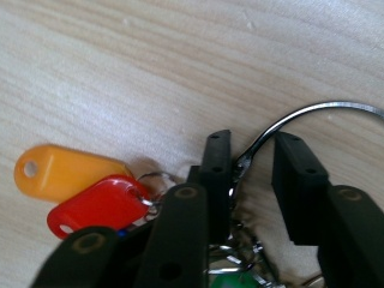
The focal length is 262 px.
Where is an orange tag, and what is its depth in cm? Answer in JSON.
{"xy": [67, 172], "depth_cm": 10.5}
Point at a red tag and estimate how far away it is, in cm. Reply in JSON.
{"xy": [99, 208], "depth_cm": 9.9}
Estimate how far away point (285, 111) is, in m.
0.106
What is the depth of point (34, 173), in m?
0.108
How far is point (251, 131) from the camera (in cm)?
10.8
